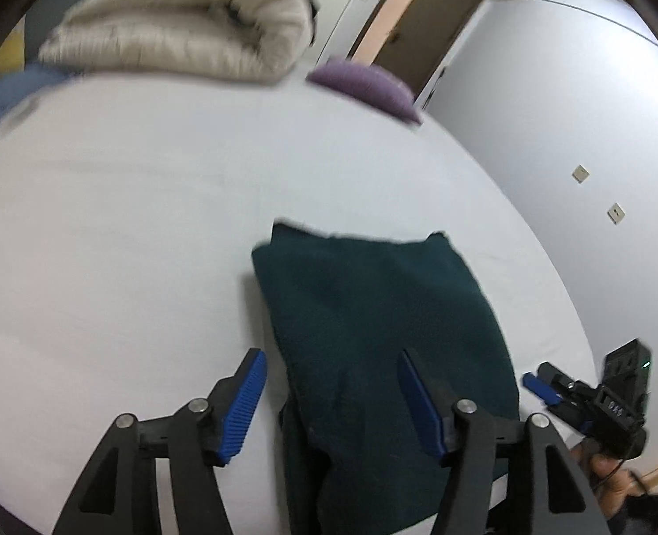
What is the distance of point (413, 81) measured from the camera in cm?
243.1

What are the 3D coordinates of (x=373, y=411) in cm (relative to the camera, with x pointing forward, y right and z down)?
(17.1, 3.2, 10.2)

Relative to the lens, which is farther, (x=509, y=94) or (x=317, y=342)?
(x=509, y=94)

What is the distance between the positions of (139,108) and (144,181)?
27.5 centimetres

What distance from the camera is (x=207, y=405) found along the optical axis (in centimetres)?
7.1

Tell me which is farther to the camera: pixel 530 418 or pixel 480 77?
pixel 480 77

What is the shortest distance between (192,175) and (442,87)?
10.286 ft

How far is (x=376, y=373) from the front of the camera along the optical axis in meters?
0.194

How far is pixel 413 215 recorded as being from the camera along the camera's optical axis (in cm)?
45.1

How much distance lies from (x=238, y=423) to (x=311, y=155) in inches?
17.49

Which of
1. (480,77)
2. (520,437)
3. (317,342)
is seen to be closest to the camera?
(520,437)

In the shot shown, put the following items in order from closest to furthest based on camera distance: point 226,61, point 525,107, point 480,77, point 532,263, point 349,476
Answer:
point 349,476 → point 226,61 → point 532,263 → point 525,107 → point 480,77

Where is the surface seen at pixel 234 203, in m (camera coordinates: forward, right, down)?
(0.294, -0.109, -0.074)

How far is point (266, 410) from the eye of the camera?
0.569ft

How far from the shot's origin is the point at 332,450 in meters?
0.147

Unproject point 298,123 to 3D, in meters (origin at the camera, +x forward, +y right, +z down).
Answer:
(0.531, -0.066, -0.318)

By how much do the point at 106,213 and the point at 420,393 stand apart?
0.316m

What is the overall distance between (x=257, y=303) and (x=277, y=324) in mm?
40

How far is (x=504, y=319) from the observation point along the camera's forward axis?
0.373 meters

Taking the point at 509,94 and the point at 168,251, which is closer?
the point at 168,251

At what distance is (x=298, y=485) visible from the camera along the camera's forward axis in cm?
13.4

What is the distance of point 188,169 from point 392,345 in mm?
317

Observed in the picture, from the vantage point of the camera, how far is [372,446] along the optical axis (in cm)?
15.3
